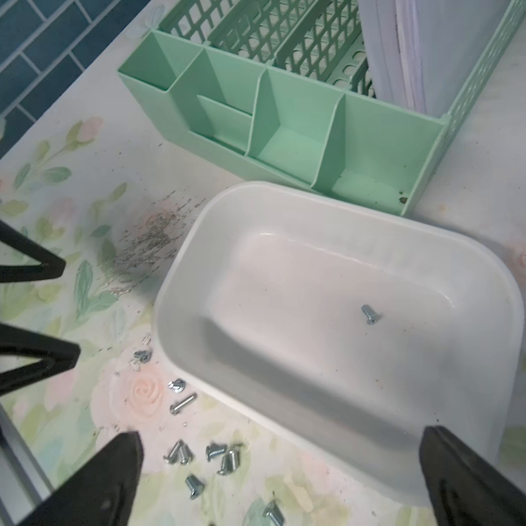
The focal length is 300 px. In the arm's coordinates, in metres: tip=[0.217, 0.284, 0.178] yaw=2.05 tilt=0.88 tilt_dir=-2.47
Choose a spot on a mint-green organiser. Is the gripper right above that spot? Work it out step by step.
Mint-green organiser: pixel (247, 79)
Where the gripper would land: (317, 418)
Error right in the image ~ -0.050 m
Error up in the image ~ 0.291 m
Image right, in the arm's axes = (cos(yaw), sin(yaw)) = (cos(2.05), sin(2.05)) = (-0.461, 0.887)
Image up, in the arm's axes = (-sin(yaw), cos(yaw)) = (-0.887, -0.461)
Move = error right * image right + error up * image up = -0.050 * (-0.461, 0.887) + 0.291 * (-0.887, -0.461) = (-0.235, -0.179) m
Goal = tip + move = (0.217, 0.284) + (-0.235, -0.179) = (-0.018, 0.105) m
Length of the move = sqrt((-0.235)**2 + (-0.179)**2) = 0.295 m
Lined up (within 0.02 m)? 0.295 >= 0.02, so no
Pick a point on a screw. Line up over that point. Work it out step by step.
Screw: pixel (176, 406)
Where the gripper would land: (317, 418)
Error right in the image ~ -0.127 m
Error up in the image ~ 0.007 m
Image right, in the arm's axes = (cos(yaw), sin(yaw)) = (cos(2.05), sin(2.05)) = (-0.461, 0.887)
Image up, in the arm's axes = (-sin(yaw), cos(yaw)) = (-0.887, -0.461)
Move = error right * image right + error up * image up = -0.127 * (-0.461, 0.887) + 0.007 * (-0.887, -0.461) = (0.052, -0.116) m
Goal = tip + move = (0.217, 0.284) + (0.052, -0.116) = (0.269, 0.168) m
Length of the move = sqrt(0.052**2 + (-0.116)**2) = 0.127 m
Lined up before the move (within 0.02 m)? 0.127 >= 0.02, so no
